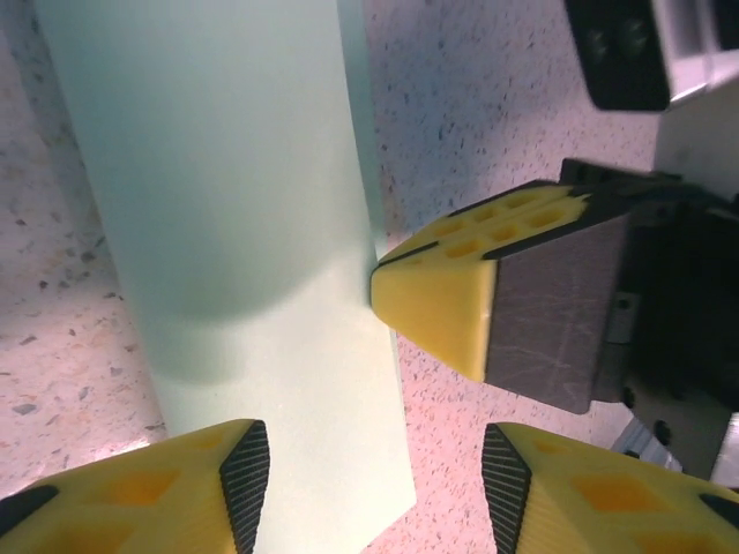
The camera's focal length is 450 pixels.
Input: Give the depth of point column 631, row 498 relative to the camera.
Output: The camera is 6.3 cm from point column 631, row 498.
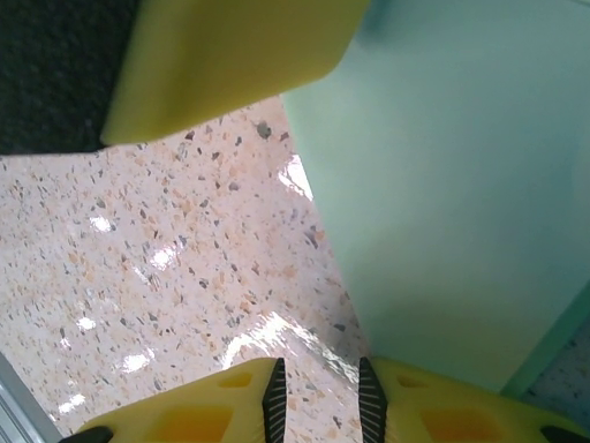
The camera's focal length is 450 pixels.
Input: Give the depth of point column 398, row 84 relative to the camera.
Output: The camera is 7.3 cm from point column 398, row 84.
